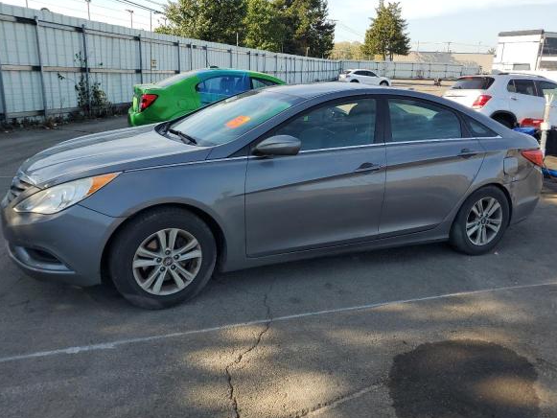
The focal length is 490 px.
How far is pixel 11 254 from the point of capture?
346 centimetres

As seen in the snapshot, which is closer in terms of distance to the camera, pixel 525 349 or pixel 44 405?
pixel 44 405

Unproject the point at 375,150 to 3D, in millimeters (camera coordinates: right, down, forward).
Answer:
(813, -487, 4149)

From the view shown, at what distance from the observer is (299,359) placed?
303 cm

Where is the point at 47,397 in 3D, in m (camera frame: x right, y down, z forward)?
(-1.21, 0.99, 2.58)

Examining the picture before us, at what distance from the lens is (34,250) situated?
3.33 m

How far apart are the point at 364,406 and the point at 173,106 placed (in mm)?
6702

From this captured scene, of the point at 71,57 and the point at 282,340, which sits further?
the point at 71,57

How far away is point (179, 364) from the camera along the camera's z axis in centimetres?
292

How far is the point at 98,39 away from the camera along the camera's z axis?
46.1 feet

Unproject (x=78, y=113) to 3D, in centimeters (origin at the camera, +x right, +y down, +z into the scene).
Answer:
(-538, -256, 1319)

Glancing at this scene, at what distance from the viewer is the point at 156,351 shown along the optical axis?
3039 mm

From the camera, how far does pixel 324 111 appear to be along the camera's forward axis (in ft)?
13.3

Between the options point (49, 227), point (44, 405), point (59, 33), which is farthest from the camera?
point (59, 33)

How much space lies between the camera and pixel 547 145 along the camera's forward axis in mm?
7621

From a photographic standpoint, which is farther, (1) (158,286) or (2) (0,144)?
(2) (0,144)

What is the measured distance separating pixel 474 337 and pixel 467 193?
5.43 ft

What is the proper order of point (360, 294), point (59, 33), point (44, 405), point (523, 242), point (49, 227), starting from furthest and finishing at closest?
point (59, 33)
point (523, 242)
point (360, 294)
point (49, 227)
point (44, 405)

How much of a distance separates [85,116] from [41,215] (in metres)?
11.2

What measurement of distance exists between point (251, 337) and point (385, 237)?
163cm

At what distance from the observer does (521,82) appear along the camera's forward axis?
10927 mm

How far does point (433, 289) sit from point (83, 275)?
2.73 meters

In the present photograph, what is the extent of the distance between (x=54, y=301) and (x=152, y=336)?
911 millimetres
